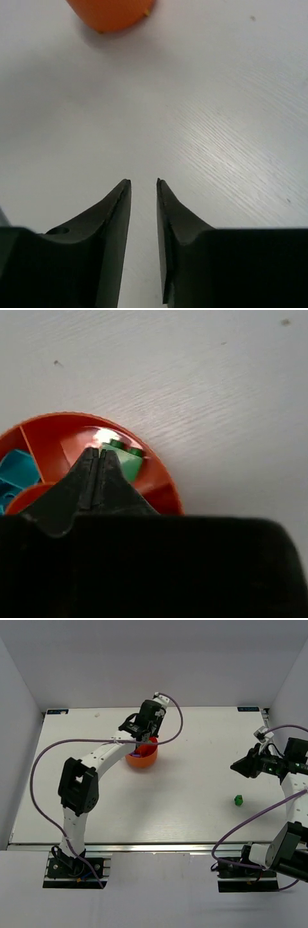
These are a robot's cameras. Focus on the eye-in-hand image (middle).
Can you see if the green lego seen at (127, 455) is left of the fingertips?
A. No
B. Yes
A. No
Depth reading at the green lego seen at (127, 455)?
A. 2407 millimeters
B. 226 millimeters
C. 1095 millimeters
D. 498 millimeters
B. 226 millimeters
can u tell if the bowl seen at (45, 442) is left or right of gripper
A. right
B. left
B. left
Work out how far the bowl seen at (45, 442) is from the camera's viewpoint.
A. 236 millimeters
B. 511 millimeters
A. 236 millimeters
